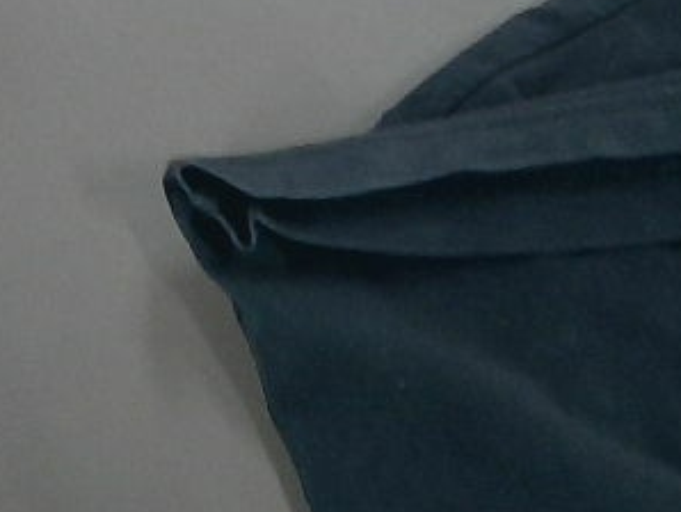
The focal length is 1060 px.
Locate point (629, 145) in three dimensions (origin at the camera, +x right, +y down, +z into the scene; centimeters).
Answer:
(8.1, -3.1, 29.5)

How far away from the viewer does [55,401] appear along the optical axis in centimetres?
28.1

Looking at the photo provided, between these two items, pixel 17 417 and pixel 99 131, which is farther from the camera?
pixel 99 131

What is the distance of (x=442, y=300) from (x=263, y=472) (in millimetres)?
65

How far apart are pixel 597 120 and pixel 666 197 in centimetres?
2.9

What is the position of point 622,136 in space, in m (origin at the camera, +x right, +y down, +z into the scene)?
(0.080, -0.034, 0.296)

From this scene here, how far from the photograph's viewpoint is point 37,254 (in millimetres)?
293

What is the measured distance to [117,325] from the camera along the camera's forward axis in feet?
0.943

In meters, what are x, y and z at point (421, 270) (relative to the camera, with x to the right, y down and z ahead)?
(0.022, 0.004, 0.289)

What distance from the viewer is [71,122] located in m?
0.306

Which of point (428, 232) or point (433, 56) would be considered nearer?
point (428, 232)

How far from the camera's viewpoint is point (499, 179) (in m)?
0.291

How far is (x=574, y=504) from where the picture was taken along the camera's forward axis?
10.26 inches

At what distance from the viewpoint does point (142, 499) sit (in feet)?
0.898

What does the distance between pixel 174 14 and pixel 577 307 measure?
0.478 feet

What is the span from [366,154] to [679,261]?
0.091 m

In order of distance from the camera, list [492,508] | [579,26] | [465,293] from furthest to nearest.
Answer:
1. [579,26]
2. [465,293]
3. [492,508]

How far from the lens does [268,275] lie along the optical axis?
0.288 metres

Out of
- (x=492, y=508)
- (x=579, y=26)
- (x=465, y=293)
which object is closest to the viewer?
(x=492, y=508)

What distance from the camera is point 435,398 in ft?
0.894

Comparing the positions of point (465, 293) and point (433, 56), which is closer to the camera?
point (465, 293)

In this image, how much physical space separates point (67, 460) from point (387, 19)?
15.5 centimetres

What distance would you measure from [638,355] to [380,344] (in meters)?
0.069
